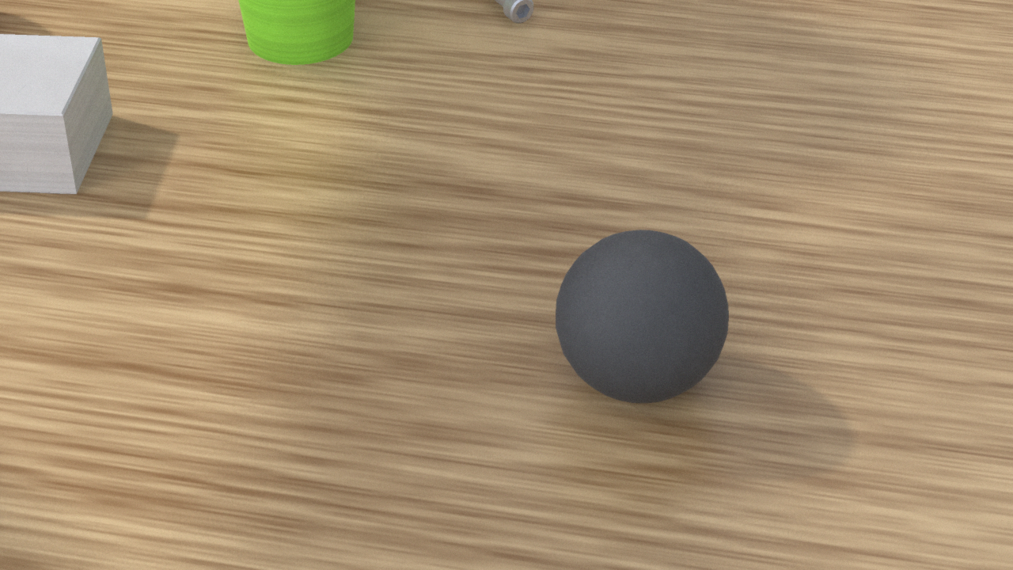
**I'm trying to figure out if the spot at pixel column 884, row 94 or the ball at column 642, row 316 is closer to the camera. Which? Reply in plain English.**
Comparing how far the spot at pixel column 884, row 94 and the ball at column 642, row 316 are from the camera, the nearer is the ball at column 642, row 316.

**What's farther from the viewpoint: the spot at pixel column 130, row 246 or the spot at pixel column 711, row 311? Reply in plain English.**
Depth comparison of the spot at pixel column 130, row 246 and the spot at pixel column 711, row 311: the farther is the spot at pixel column 130, row 246.

**How far back from the lens is the spot at pixel column 715, row 293? Reply in plain English.**
The spot at pixel column 715, row 293 sits 0.612 m from the camera.

**Along the viewing direction, how far away is the spot at pixel column 31, row 143? Reply in plain English.**
By my estimate, the spot at pixel column 31, row 143 is 0.722 m from the camera.

**I want to know how far the ball at column 642, row 316 is from the spot at pixel column 884, row 94. Reply in plain English.**
A straight line from the ball at column 642, row 316 to the spot at pixel column 884, row 94 would be 0.240 m long.

**The spot at pixel column 117, row 280 — depth? Reply in plain English.**
From the viewpoint of this photo, the spot at pixel column 117, row 280 is 0.692 m away.

**need distance the spot at pixel column 117, row 280 to the spot at pixel column 715, row 293
Reply in plain English.**
In the real scene, the spot at pixel column 117, row 280 and the spot at pixel column 715, row 293 are separated by 0.222 m, point to point.

**Less than 1.3 m between the lens and the spot at pixel column 166, row 233? Yes or no?**
Yes.

